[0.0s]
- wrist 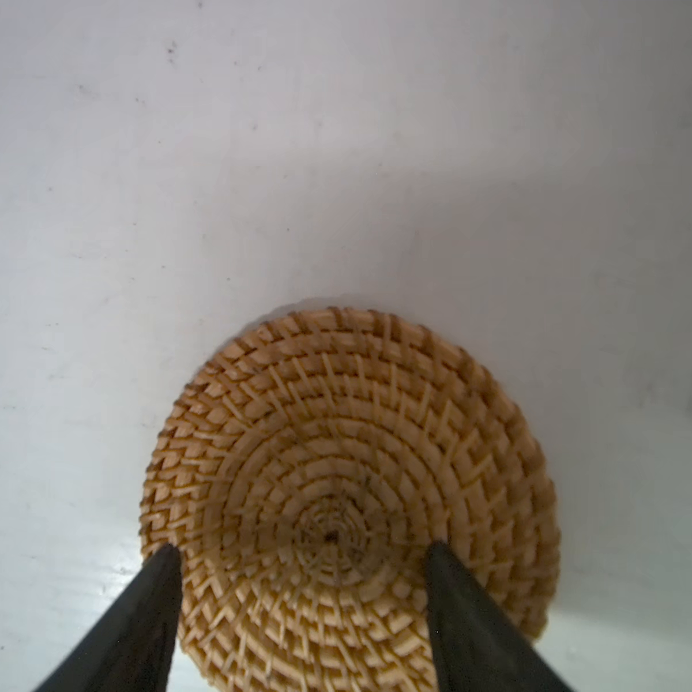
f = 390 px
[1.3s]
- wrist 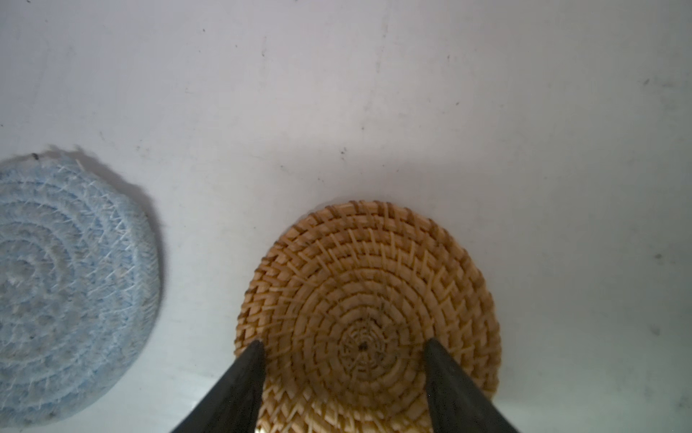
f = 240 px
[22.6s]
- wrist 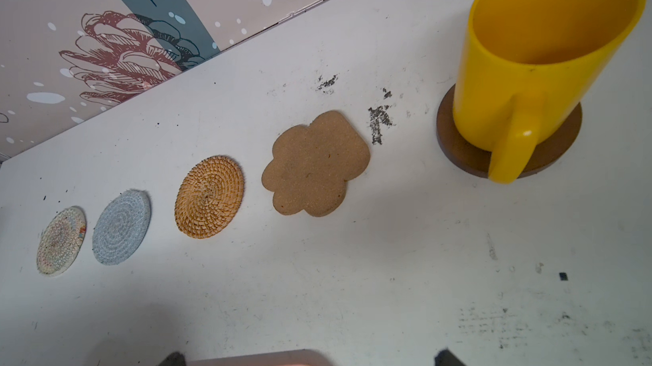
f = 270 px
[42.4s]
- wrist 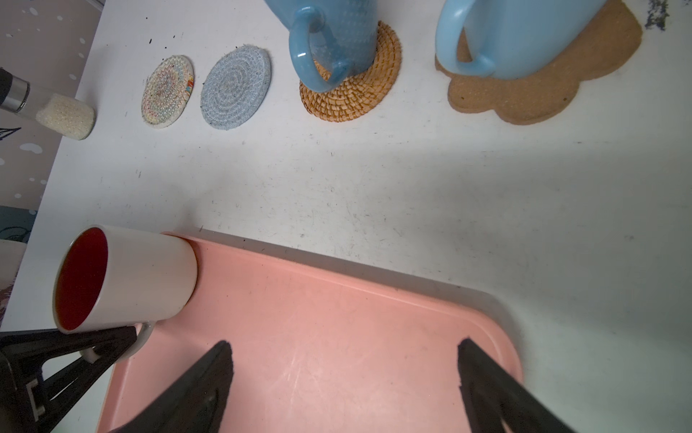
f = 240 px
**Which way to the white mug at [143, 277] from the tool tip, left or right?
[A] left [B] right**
A

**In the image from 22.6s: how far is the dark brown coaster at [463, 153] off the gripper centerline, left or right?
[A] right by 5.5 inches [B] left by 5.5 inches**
A

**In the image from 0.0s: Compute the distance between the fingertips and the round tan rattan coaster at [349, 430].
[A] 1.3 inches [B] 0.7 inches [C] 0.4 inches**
A

